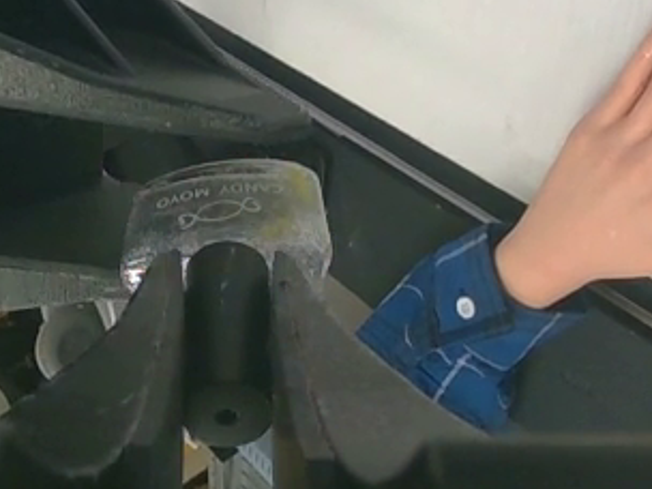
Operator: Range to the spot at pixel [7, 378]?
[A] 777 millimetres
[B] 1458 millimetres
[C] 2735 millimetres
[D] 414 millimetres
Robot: C
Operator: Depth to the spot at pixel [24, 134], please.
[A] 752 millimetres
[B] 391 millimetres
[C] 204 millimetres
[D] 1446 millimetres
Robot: C
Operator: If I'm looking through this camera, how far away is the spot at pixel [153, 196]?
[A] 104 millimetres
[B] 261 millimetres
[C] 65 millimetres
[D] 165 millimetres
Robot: D
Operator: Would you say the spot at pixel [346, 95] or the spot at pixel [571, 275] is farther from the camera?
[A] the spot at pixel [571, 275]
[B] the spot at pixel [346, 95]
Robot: B
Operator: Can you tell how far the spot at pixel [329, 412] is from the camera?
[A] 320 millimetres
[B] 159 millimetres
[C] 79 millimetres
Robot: C
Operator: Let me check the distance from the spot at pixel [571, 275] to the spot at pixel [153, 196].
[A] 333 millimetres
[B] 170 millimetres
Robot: A
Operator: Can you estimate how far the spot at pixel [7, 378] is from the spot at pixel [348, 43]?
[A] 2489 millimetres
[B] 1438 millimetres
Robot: A
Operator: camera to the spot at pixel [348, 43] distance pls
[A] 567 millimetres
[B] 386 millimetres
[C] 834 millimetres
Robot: A
